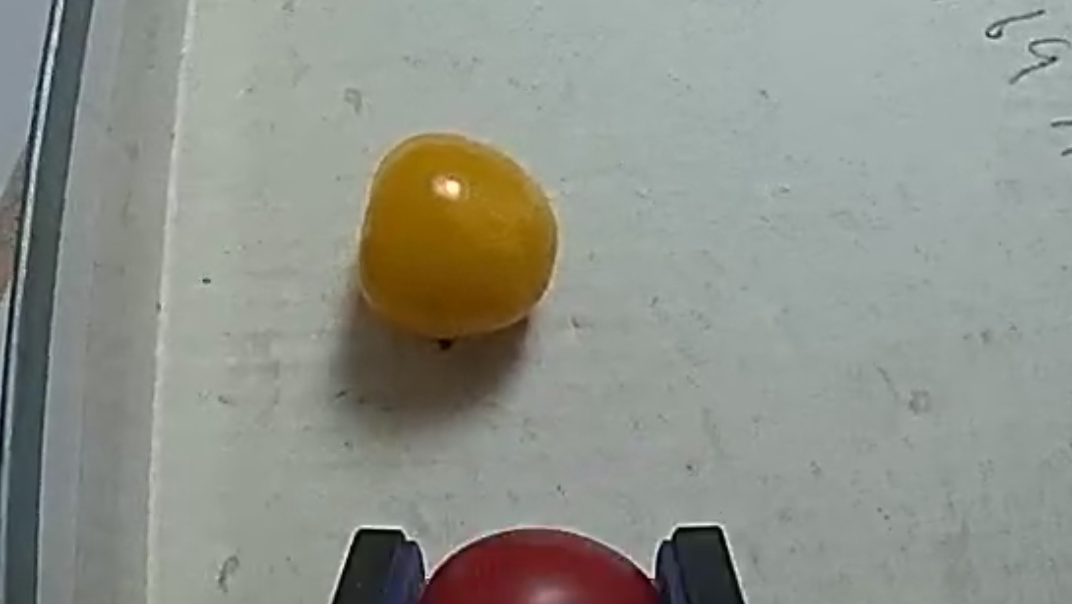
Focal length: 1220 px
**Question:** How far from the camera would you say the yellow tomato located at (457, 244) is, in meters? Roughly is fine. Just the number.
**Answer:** 0.12

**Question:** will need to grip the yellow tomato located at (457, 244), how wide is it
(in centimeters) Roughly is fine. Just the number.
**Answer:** 2

